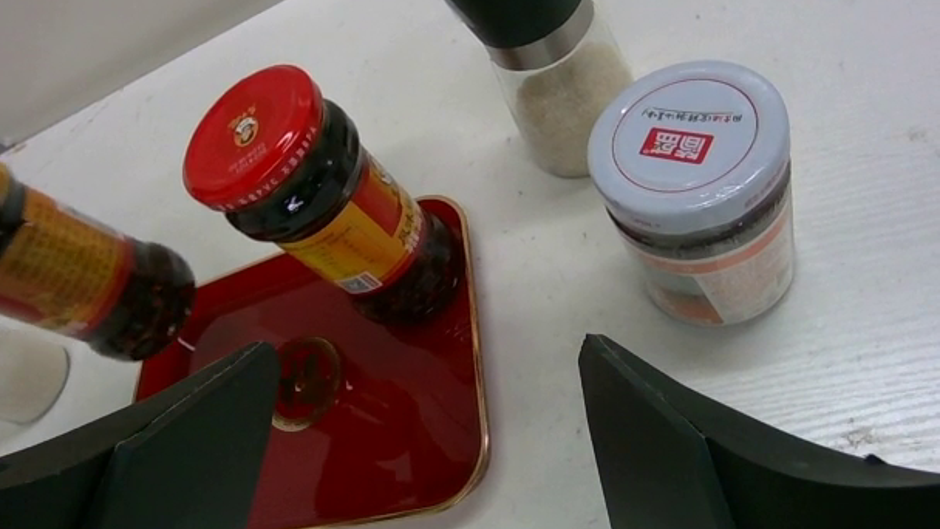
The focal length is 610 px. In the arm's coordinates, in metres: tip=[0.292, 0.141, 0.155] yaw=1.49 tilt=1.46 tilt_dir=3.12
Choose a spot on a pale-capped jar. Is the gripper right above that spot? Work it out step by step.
Pale-capped jar: at (701, 192)
Spot straight below the gripper: (596, 474)
Gap right in the picture ≈ 0.069 m
Gap up in the picture ≈ 0.052 m
Picture right, in the arm's axes = (cos(yaw), sin(yaw)) = (cos(1.49), sin(1.49)) = (0.081, 0.997)
Picture up, in the arm's axes = (-sin(yaw), cos(yaw)) = (-0.997, 0.081)
Move = gap right · picture right + gap up · picture up = 0.069 · (0.081, 0.997) + 0.052 · (-0.997, 0.081) = (-0.046, 0.073) m
Target = tip + move = (0.292, 0.141) + (-0.046, 0.073) = (0.246, 0.214) m
Length of the move = √((-0.046)² + 0.073²) = 0.086 m
Lined up (within 0.02 m)? 0.086 ≥ 0.02, so no
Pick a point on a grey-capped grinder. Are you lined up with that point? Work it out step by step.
Grey-capped grinder: at (531, 22)
Spot straight below the gripper: (596, 474)
Gap right in the picture ≈ 0.028 m, ignoring height (the point only appears left of the landing spot because of the viewpoint)
Gap up in the picture ≈ 0.146 m
Picture right, in the arm's axes = (cos(yaw), sin(yaw)) = (cos(1.49), sin(1.49)) = (0.081, 0.997)
Picture up, in the arm's axes = (-sin(yaw), cos(yaw)) = (-0.997, 0.081)
Move = gap right · picture right + gap up · picture up = 0.028 · (0.081, 0.997) + 0.146 · (-0.997, 0.081) = (-0.143, 0.040) m
Target = tip + move = (0.292, 0.141) + (-0.143, 0.040) = (0.149, 0.181) m
Length of the move = √((-0.143)² + 0.040²) = 0.148 m
Lined up (within 0.02 m)? 0.148 ≥ 0.02, so no
